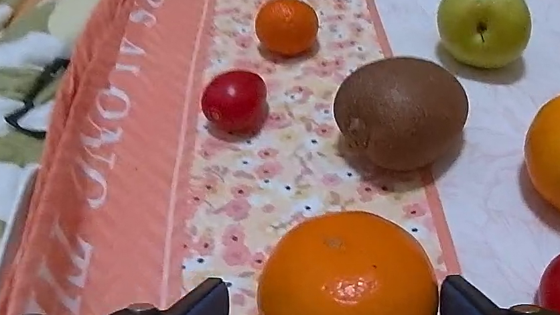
Using clock directions with 12 straight ahead, is the kiwi nearer 9 o'clock or 3 o'clock for someone behind the camera facing the same way? Answer: 3 o'clock
Which vertical edge of the frame is not the closest one to the kiwi, left or right? Answer: left
